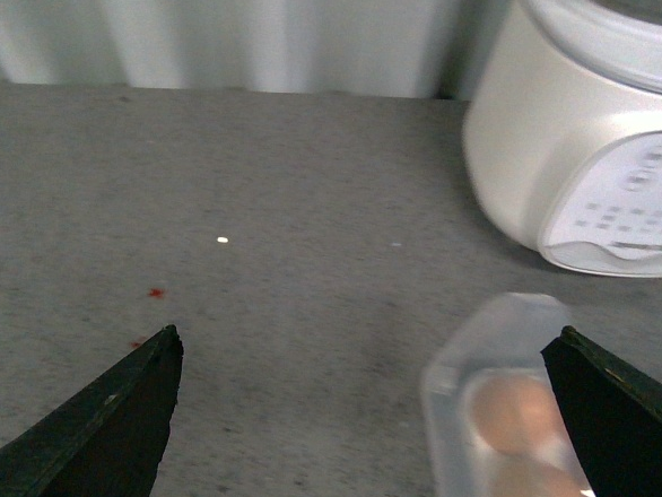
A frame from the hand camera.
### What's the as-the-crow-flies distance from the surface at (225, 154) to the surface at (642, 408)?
43.1 cm

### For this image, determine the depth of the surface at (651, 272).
34.8 cm

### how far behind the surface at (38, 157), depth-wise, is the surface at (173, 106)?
7.4 cm

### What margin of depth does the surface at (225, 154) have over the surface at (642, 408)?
38.2 cm

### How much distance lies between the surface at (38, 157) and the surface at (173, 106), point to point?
14.9 cm

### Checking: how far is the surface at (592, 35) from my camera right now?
27.4 cm

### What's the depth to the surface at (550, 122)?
29.7 cm

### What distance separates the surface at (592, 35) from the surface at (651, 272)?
18.8 cm

